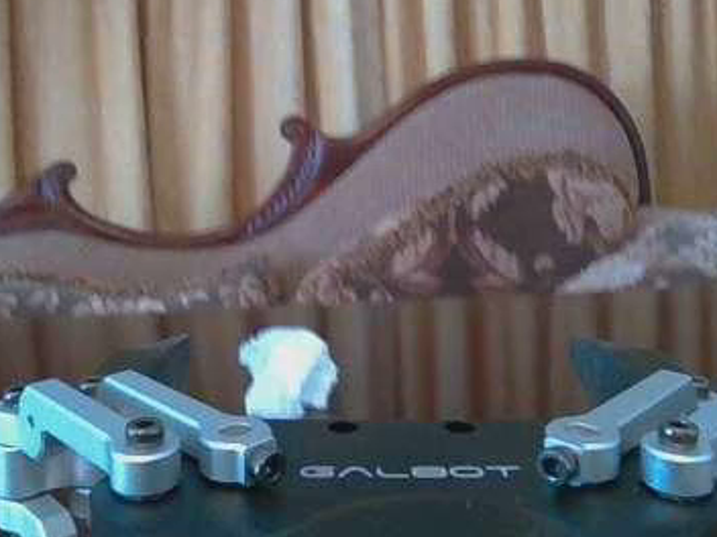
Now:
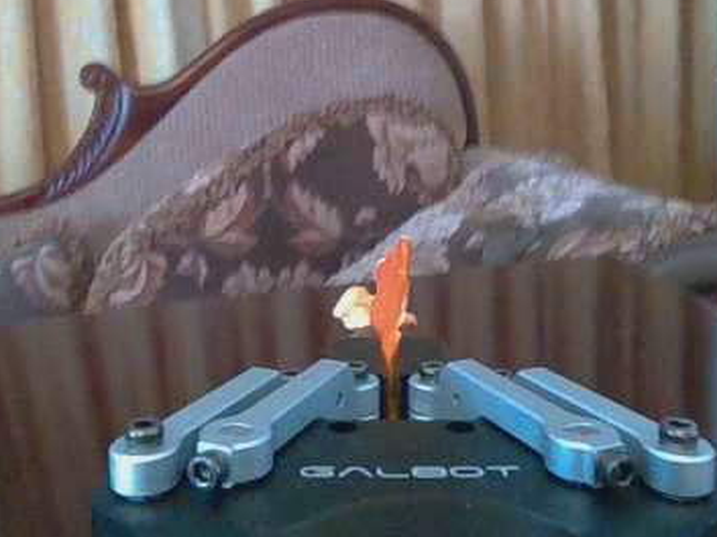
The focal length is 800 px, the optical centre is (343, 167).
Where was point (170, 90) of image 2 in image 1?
[361, 142]
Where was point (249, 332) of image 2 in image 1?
[509, 319]
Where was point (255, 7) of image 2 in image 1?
[431, 69]
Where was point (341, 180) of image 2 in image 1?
[521, 229]
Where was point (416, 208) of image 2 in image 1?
[595, 258]
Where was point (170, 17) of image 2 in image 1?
[353, 77]
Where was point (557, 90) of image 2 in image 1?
out of view
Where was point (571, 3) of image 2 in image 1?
out of view
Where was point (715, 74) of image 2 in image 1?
out of view
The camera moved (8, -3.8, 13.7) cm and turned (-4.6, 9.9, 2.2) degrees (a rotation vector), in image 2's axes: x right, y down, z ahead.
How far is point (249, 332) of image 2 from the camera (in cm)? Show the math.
In image 1: (509, 319)
Lens distortion: small
Without the rotation = (509, 319) rotated by (4.6, -9.9, -2.2) degrees = (372, 247)
Parallax in x = 372 - 249 = 123 px
Pixels from centre = 372 - 343 = 29 px
Depth = (focal length * move right - pixels from centre * move ahead) / parallax = (800 * 8 - 29 * 13.7) / 123 = (6400 - 397.3) / 123 = 6002.7 / 123 = 48.8 cm
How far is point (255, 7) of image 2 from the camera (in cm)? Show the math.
In image 1: (431, 69)
Lens distortion: small
Without the rotation = (431, 69) rotated by (4.6, -9.9, -2.2) degrees = (287, 3)
Parallax in x = 287 - 255 = 32 px
Pixels from centre = 287 - 343 = -56 px
Depth = (focal length * move right - pixels from centre * move ahead) / parallax = (800 * 8 - (-56) * 13.7) / 32 = (6400 - (-767.2)) / 32 = 7167.2 / 32 = 224.0 cm
